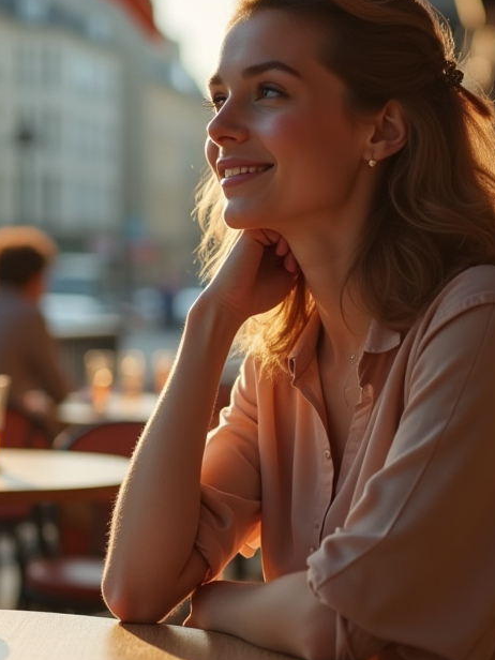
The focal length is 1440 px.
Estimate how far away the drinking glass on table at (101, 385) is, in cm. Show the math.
Endpoints: (100, 349), (98, 413)
Physical size ≈ 25.7 cm
Size in the image = √((100 - 98)² + (413 - 349)²) = 64 px
Distance from the camera = focal length · physical size / size in the image = 1440 · 25.7 / 64 = 578.2 cm
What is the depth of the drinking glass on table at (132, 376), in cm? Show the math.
Endpoints: (132, 349), (132, 397)
Physical size ≈ 20.2 cm
Size in the image = 397 - 349 = 48 px
Distance from the camera = focal length · physical size / size in the image = 1440 · 20.2 / 48 = 606.0 cm
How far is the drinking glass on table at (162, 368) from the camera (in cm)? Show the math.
Endpoints: (166, 349), (155, 391)
Physical size ≈ 17.7 cm
Size in the image = √((166 - 155)² + (391 - 349)²) = 43 px
Distance from the camera = focal length · physical size / size in the image = 1440 · 17.7 / 43 = 592.7 cm
